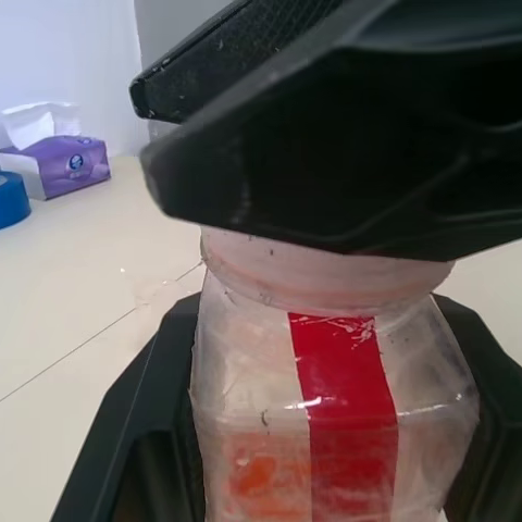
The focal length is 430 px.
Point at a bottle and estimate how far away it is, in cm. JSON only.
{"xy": [334, 396], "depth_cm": 5.7}
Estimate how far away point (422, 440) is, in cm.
5.8
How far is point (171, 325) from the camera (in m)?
0.073
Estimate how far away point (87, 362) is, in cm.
29.0
